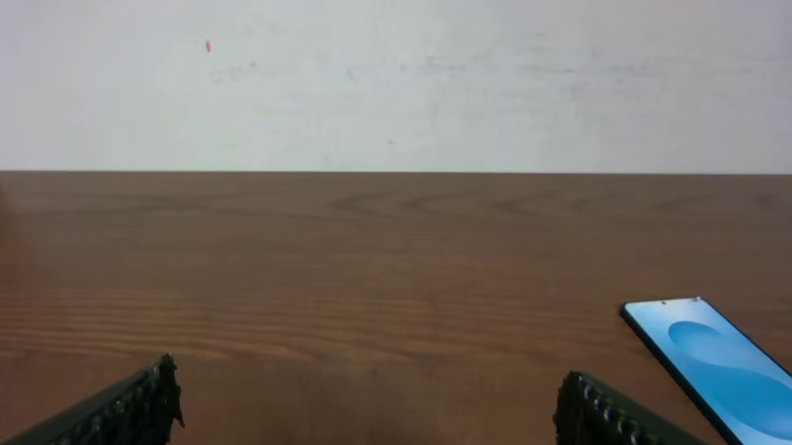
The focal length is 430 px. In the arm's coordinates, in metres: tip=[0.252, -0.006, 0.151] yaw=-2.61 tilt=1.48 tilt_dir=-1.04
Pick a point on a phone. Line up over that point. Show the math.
Phone: pixel (736, 384)
Spot straight below the gripper: below the image
Gap right in the image: about 0.253 m
Gap up in the image: about 0.137 m
Image right, in the arm's axes = (cos(yaw), sin(yaw)) = (cos(-2.61), sin(-2.61)) = (-0.862, -0.507)
Image up, in the arm's axes = (-sin(yaw), cos(yaw)) = (0.507, -0.862)
Move = gap right * image right + gap up * image up = 0.253 * (-0.862, -0.507) + 0.137 * (0.507, -0.862) = (-0.149, -0.246) m
Goal = tip + move = (0.252, -0.006) + (-0.149, -0.246) = (0.103, -0.252) m
Distance to move = sqrt((-0.149)^2 + (-0.246)^2) = 0.288 m
Lined up before moving (within 0.02 m)? 0.288 >= 0.02, so no
